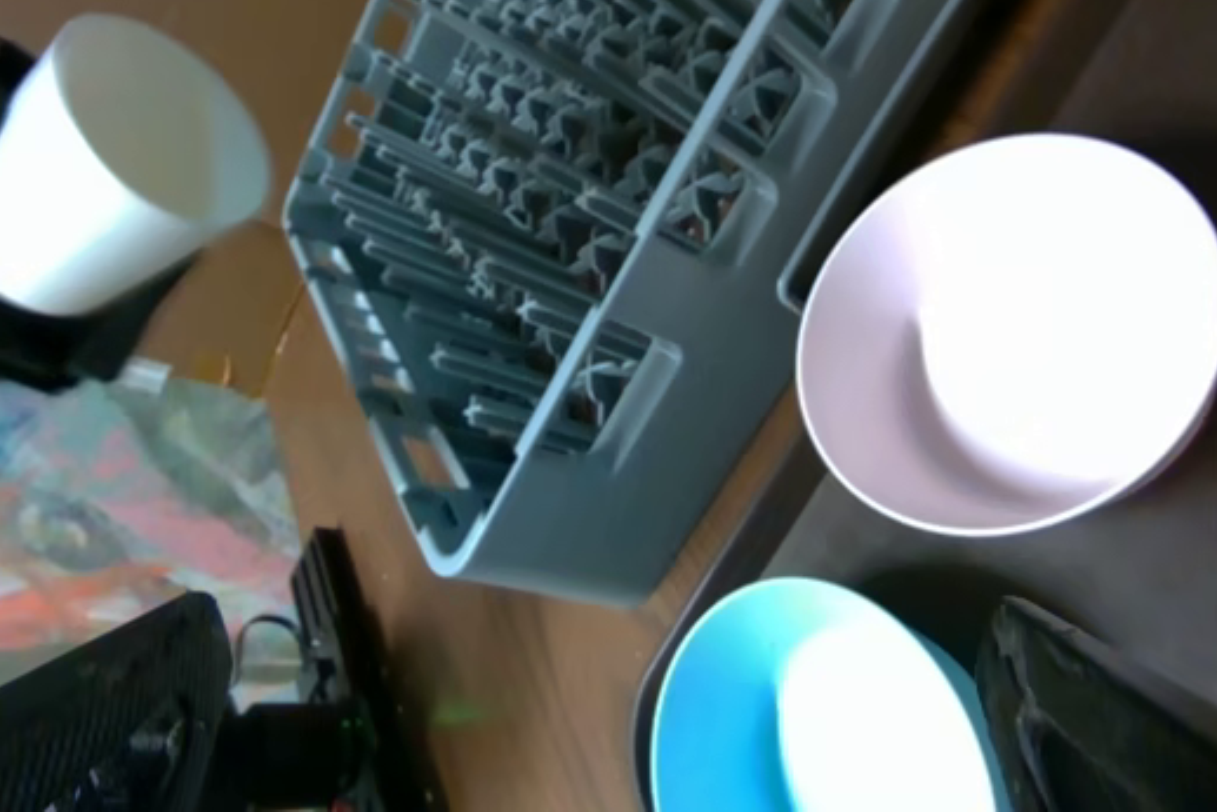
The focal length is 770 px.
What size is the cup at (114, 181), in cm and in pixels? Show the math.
True size ≈ 9.9 cm
Edges: (26, 306), (201, 61)
Size in pixels = √((201 - 26)² + (306 - 61)²) = 301 px
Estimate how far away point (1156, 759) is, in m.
0.063
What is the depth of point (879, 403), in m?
0.268
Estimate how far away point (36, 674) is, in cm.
7.3
